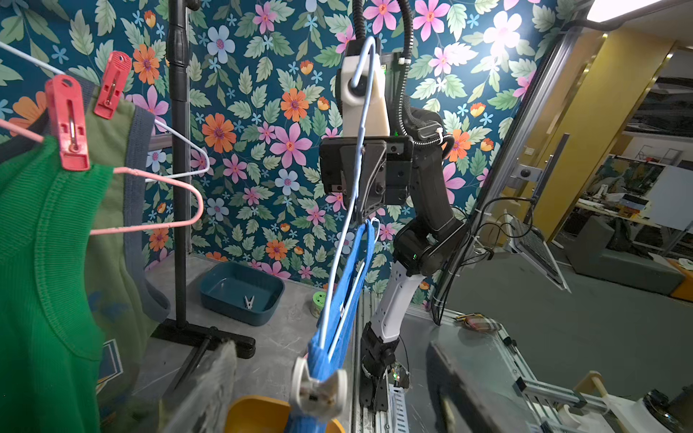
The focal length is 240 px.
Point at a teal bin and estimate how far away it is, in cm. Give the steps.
Position in the image: (232, 281)
Endpoints: (203, 278), (276, 306)
Size in pixels = sqrt((276 - 203)^2 + (306 - 278)^2) = 78 px
True size ≈ 25.0 cm
Distance = focal length * true size / size in pixels = 240 * 25.0 / 78 = 76.9 cm
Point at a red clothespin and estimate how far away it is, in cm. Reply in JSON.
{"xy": [119, 65], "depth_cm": 21.4}
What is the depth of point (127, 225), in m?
0.257
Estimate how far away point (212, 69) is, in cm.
74.8
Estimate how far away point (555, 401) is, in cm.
72.4
